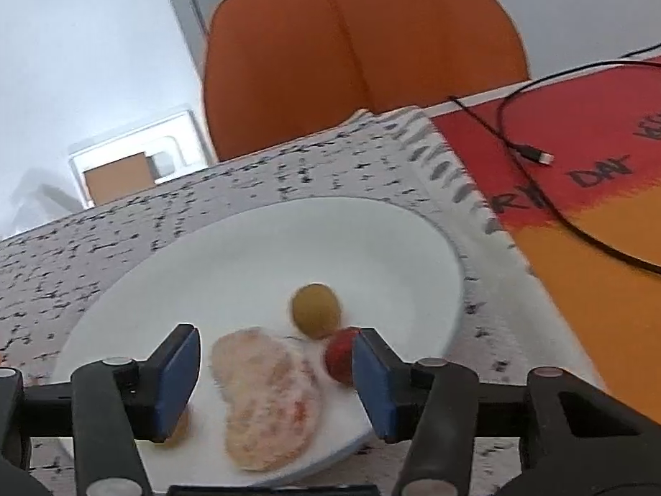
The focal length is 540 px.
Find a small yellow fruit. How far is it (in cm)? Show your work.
Pixel: (316, 310)
Opposite edges: (293, 321), (338, 302)
Size in pixels = sqrt((338 - 293)**2 + (321 - 302)**2) = 49 px
Real size ~ 2.4 cm
Distance = focal length * real size / size in pixels = 540 * 2.4 / 49 = 26.4 cm
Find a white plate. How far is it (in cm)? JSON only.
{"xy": [392, 268], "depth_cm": 26.8}
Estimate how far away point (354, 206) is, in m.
0.304
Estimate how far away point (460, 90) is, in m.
0.748
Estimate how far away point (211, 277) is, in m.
0.323
